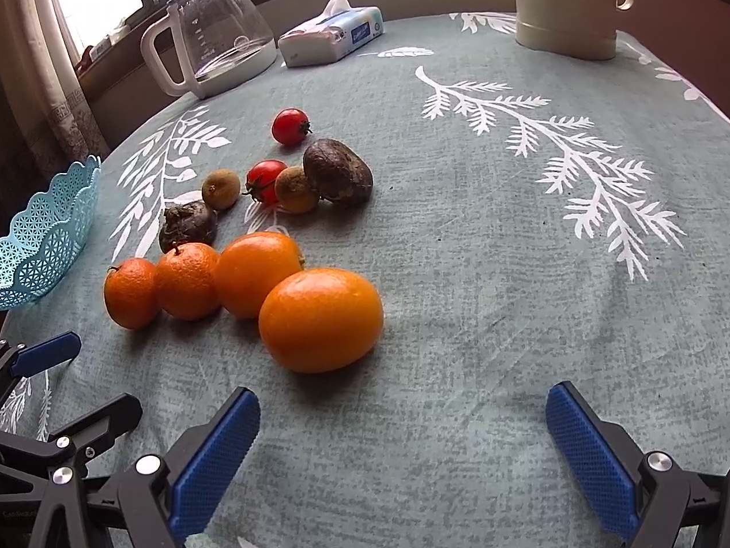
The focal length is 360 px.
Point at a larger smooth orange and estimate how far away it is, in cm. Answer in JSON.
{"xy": [319, 321], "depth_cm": 11.1}
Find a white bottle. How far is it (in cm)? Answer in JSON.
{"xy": [576, 14], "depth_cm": 25.4}
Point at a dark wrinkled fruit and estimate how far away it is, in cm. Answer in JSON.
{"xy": [339, 176], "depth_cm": 16.5}
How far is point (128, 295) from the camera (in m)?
0.140
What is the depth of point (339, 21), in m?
0.354
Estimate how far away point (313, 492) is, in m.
0.100
